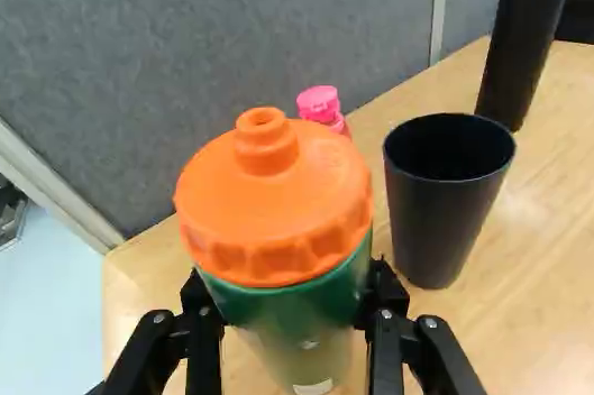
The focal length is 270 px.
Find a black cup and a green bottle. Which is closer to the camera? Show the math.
Black cup: pixel (446, 200), depth ≈ 18.6 cm
Green bottle: pixel (300, 305), depth ≈ 8.5 cm
Compare the depths: 8.5 < 18.6
Closer: green bottle
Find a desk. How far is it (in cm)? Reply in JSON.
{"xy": [576, 211], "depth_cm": 30.9}
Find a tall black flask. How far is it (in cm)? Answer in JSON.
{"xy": [519, 43], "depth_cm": 34.6}
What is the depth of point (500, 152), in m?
0.20
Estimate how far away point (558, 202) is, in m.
0.32
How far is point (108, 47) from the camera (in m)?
0.35
